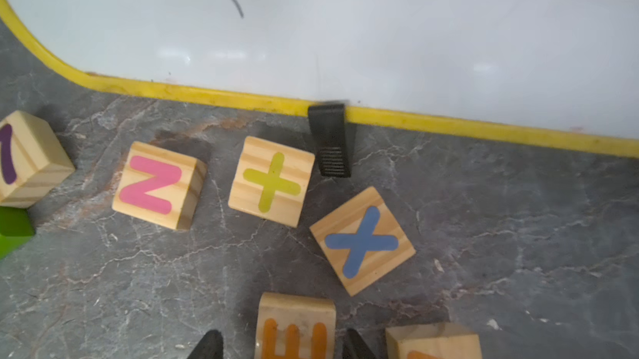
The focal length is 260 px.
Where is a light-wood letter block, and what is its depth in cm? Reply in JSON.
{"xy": [295, 328], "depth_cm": 9.9}
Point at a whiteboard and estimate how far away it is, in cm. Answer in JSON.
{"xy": [523, 53], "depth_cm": 7.4}
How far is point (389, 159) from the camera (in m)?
0.116
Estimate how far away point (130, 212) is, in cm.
10.8
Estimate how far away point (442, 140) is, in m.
0.115
